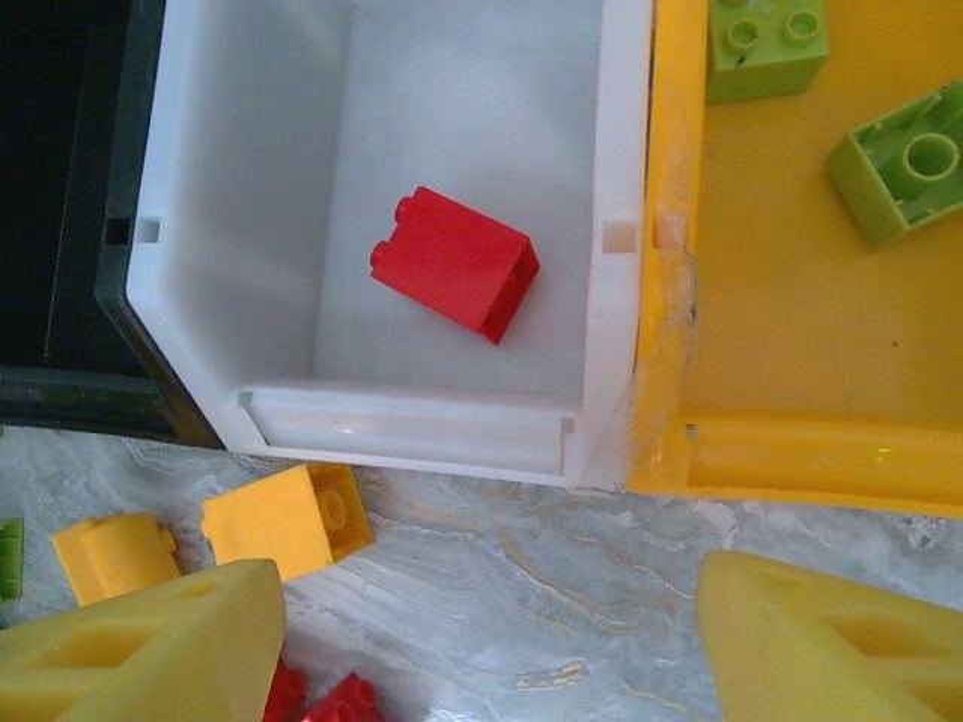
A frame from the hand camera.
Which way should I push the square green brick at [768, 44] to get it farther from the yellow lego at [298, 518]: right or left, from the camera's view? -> right
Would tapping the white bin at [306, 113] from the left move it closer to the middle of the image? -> yes
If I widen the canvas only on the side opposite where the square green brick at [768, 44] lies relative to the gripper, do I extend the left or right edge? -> left
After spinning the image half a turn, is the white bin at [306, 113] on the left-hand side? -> no
